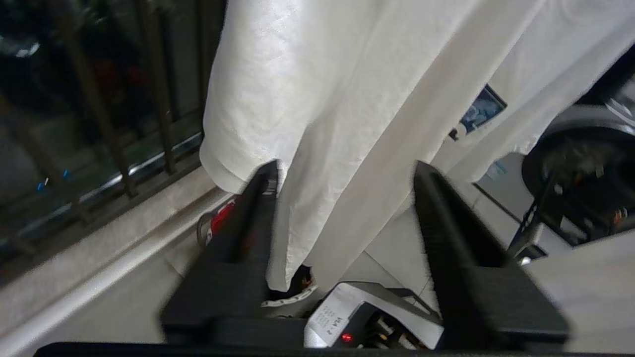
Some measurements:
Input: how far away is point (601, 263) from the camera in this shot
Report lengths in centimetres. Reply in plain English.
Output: Point (601, 263) has a depth from the camera of 38.0 cm.
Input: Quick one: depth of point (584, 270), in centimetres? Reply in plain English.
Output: Along the camera's viewing axis, point (584, 270) is 39.5 cm out.
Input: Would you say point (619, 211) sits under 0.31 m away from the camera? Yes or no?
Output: no
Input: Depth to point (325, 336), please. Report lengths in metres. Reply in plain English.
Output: Point (325, 336) sits 0.916 m from the camera.
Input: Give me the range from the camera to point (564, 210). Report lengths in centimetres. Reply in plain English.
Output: Seen from the camera, point (564, 210) lies at a depth of 63.3 cm.
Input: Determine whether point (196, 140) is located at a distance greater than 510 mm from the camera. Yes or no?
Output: yes
